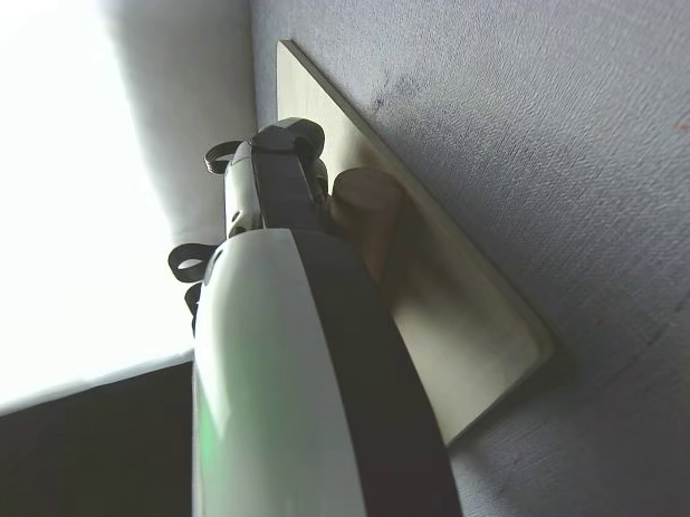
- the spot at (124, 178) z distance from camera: 34 centimetres
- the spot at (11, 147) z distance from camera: 29 centimetres
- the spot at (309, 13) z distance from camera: 19 centimetres
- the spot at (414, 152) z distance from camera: 14 centimetres
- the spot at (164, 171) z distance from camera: 35 centimetres
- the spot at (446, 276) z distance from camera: 13 centimetres
